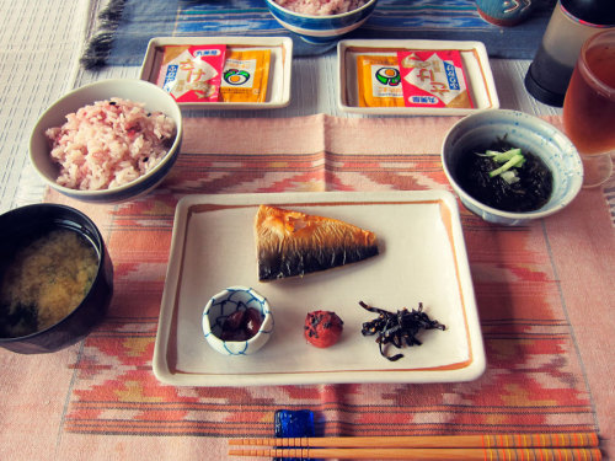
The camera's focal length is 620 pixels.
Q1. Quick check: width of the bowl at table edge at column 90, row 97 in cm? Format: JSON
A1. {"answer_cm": 12.3}

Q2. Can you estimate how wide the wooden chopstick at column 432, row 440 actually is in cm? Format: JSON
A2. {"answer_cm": 0.7}

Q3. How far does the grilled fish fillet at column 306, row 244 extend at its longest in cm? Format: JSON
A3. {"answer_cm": 8.7}

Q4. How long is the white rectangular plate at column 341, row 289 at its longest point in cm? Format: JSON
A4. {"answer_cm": 21.8}

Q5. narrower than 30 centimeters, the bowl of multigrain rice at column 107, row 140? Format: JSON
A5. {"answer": true}

